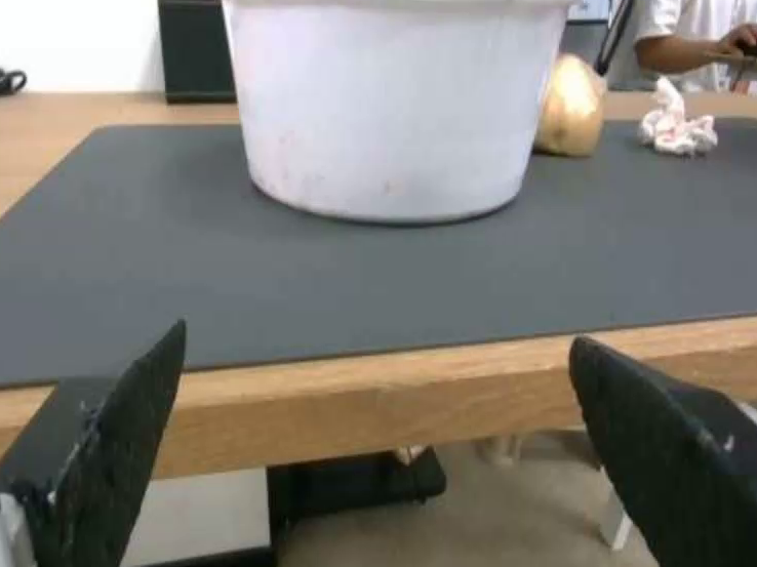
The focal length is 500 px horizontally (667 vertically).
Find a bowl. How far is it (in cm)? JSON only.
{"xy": [395, 93], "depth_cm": 25.6}
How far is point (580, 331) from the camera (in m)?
0.20
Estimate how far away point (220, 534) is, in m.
1.07
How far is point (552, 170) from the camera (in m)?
0.40
